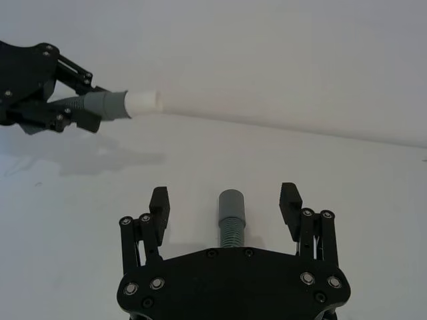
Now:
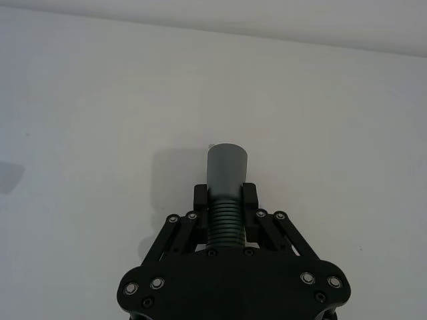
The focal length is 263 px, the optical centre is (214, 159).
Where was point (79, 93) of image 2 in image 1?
[142, 163]
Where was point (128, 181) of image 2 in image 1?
[177, 219]
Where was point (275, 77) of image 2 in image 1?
[275, 157]
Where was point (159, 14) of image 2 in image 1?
[195, 114]
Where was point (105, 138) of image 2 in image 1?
hidden
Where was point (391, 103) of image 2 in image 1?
[354, 176]
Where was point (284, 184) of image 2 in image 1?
[281, 225]
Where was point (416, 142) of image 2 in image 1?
[371, 201]
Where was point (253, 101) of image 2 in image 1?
[260, 172]
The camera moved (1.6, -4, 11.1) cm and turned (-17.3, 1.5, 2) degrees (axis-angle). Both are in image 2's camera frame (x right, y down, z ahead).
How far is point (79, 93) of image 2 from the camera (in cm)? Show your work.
In image 1: (142, 163)
Lens distortion: small
With the camera's turn undone = (142, 163) rotated by (17.3, -1.5, -2) degrees = (130, 84)
Shift in x = 130 - 79 = 51 px
Pixels from centre = 130 - 214 = -84 px
Depth = (focal length * move right - pixels from centre * move ahead) / shift = (263 * 1.6 - (-84) * 11.1) / 51 = (420.8 - (-932.4)) / 51 = 1353.2 / 51 = 26.5 cm
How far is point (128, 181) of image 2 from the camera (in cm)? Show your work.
In image 1: (177, 219)
Lens distortion: small
With the camera's turn undone = (177, 219) rotated by (17.3, -1.5, -2) degrees = (172, 140)
Shift in x = 172 - 128 = 44 px
Pixels from centre = 172 - 214 = -42 px
Depth = (focal length * move right - pixels from centre * move ahead) / shift = (263 * 1.6 - (-42) * 11.1) / 44 = (420.8 - (-466.2)) / 44 = 887 / 44 = 20.2 cm
